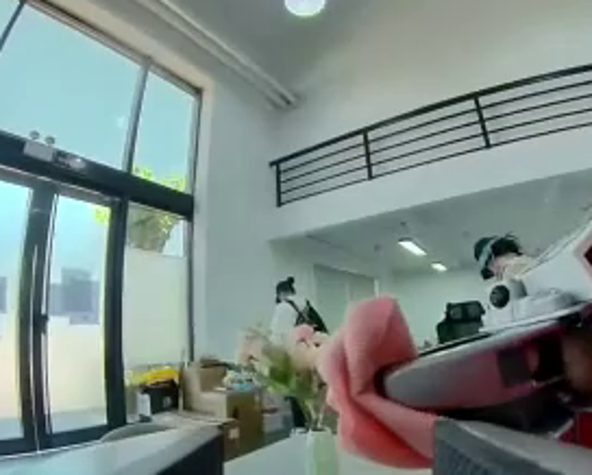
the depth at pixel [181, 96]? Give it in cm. 450.5 cm
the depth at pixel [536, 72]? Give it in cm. 333.2 cm
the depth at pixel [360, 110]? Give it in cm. 470.2 cm
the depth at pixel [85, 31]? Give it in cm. 334.0 cm
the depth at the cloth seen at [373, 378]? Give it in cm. 14.8 cm
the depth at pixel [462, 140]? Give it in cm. 373.9 cm
